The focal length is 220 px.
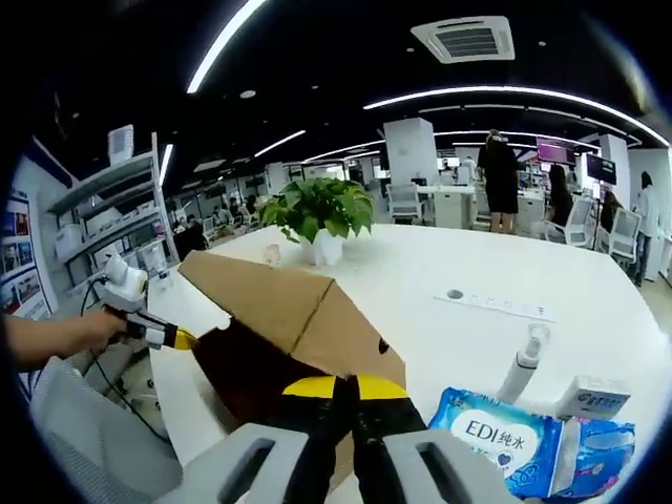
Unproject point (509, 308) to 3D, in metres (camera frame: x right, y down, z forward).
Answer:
(0.348, 0.082, 0.373)

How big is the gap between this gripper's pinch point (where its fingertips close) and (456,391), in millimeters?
165

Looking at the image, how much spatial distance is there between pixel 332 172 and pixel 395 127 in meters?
2.078

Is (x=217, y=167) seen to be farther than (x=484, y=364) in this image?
Yes

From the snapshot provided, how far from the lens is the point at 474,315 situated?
0.386 metres

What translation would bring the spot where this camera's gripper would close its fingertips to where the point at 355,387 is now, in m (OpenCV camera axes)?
(-0.007, 0.000, -0.034)

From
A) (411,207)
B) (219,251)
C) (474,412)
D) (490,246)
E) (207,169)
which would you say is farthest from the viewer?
(207,169)

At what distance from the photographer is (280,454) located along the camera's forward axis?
4.5 centimetres

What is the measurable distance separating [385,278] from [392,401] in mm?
529

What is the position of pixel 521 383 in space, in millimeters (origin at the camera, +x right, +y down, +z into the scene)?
(202, 131, 169)

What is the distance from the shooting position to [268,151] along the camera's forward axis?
17.577ft

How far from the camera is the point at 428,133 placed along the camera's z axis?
4.670 meters

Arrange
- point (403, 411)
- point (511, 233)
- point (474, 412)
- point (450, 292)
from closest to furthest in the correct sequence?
1. point (403, 411)
2. point (474, 412)
3. point (450, 292)
4. point (511, 233)

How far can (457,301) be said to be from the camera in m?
0.439

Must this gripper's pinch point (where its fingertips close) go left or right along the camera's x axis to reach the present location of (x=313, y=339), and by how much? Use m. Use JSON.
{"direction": "left", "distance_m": 0.025}

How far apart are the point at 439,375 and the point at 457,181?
17.053 ft

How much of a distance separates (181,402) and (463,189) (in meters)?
3.584

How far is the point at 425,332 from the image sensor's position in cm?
37.5

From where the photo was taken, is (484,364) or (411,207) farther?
(411,207)

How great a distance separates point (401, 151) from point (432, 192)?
9.228 ft

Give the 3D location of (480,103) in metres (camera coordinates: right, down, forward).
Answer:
(3.007, -3.710, 3.207)

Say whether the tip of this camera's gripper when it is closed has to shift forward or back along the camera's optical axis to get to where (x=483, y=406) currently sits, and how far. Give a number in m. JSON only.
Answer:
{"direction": "forward", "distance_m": 0.051}

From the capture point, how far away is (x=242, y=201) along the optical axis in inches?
219.90

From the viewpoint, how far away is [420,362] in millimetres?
312

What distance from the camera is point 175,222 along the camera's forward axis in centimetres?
457.4

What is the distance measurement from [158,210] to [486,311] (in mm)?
2371

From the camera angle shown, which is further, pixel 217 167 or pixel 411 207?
pixel 217 167
